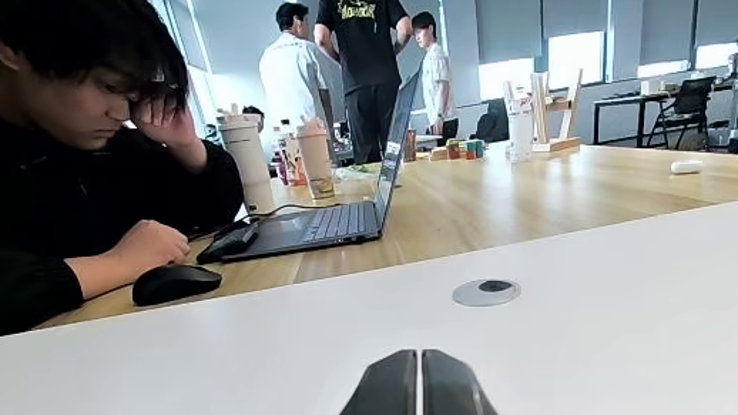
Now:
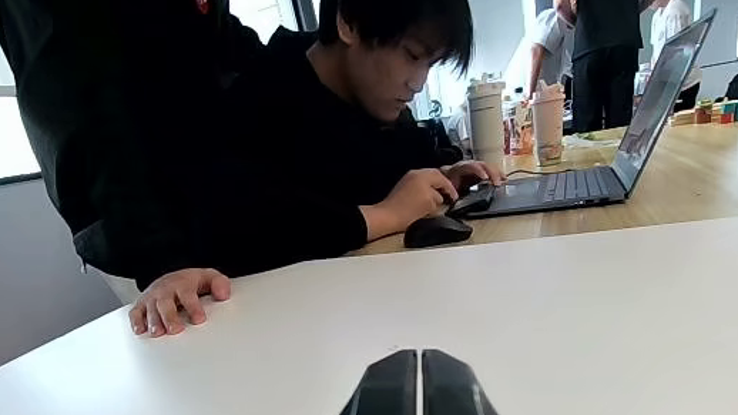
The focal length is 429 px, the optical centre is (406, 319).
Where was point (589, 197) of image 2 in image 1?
[347, 235]
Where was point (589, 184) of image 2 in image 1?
[350, 221]
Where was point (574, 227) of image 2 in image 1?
[330, 268]
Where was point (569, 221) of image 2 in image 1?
[327, 262]
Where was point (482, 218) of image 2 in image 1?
[239, 261]
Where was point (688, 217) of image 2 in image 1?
[427, 253]
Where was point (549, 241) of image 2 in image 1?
[297, 290]
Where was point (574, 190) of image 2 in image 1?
[336, 227]
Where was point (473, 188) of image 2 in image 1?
[237, 227]
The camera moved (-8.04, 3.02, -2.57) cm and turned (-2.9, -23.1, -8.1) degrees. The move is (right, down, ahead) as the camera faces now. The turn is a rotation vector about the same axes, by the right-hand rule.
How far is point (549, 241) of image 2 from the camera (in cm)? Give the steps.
Match in image 1: (297, 290)
Lens distortion: small
Corrected for the turn = (297, 290) rotated by (2.9, 23.1, 8.1) degrees = (479, 266)
Parallax in x = 479 - 549 = -70 px
Pixels from centre = 479 - 406 = 73 px
Depth = (focal length · move right - pixels from centre · move ahead) / parallax = (429 · (-8.04) - 73 · (-2.57)) / (-70) = (-3449.16 - (-187.61)) / (-70) = -3261.55 / (-70) = 46.6 cm
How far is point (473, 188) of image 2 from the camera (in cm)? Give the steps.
Match in image 1: (237, 227)
Lens distortion: small
Corrected for the turn = (237, 227) rotated by (2.9, 23.1, 8.1) degrees = (432, 201)
Parallax in x = 432 - 473 = -41 px
Pixels from centre = 432 - 406 = 26 px
Depth = (focal length · move right - pixels from centre · move ahead) / parallax = (429 · (-8.04) - 26 · (-2.57)) / (-41) = (-3449.16 - (-66.82)) / (-41) = -3382.34 / (-41) = 82.5 cm
